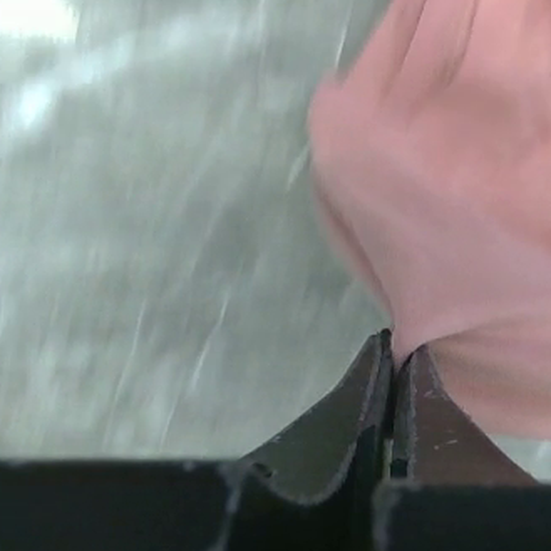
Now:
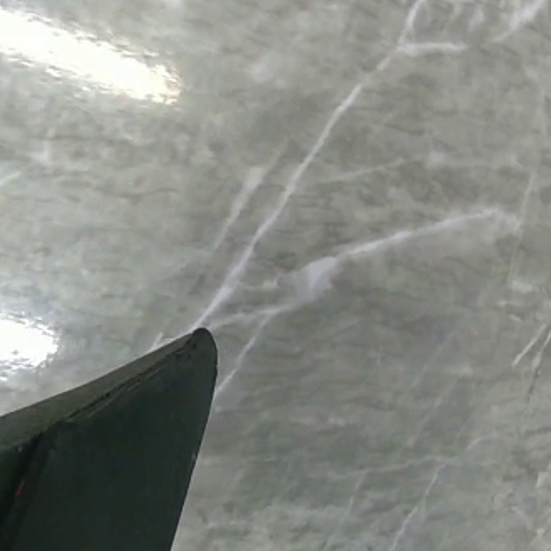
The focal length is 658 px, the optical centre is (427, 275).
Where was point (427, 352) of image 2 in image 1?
[183, 183]
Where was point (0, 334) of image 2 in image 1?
out of view
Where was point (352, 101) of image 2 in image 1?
out of view
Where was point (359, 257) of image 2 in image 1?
[77, 88]
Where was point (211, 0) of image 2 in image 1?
out of view
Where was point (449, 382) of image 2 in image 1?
[216, 212]
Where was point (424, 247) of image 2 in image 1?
[152, 70]
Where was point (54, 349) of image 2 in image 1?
out of view
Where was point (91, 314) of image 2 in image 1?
out of view
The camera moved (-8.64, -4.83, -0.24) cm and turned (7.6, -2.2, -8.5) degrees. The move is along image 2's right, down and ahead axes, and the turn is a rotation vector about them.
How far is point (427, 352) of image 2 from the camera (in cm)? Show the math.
Same point in image 1: (183, 183)
Lens distortion: small
Without the rotation = (183, 183) rotated by (-7.6, 2.2, 8.5) degrees = (224, 239)
Disparity in x = 224 - 427 = -203 px
Pixels from centre = 224 - 427 = -203 px
Depth = (focal length * move right - pixels from centre * move ahead) / disparity = (658 * (-8.64) - (-203) * (-0.24)) / (-203) = (-5685.12 - 48.72) / (-203) = -5733.84 / (-203) = 28.2 cm
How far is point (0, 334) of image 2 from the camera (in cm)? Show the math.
Same point in image 1: out of view, so can't triangulate
Depth by eye ≈ 21.8 cm
